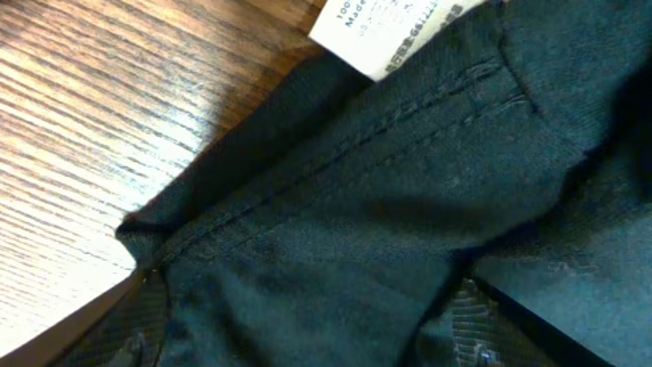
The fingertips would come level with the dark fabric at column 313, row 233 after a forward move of 0.015 metres.
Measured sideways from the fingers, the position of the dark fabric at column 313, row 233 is 0.001 metres right.
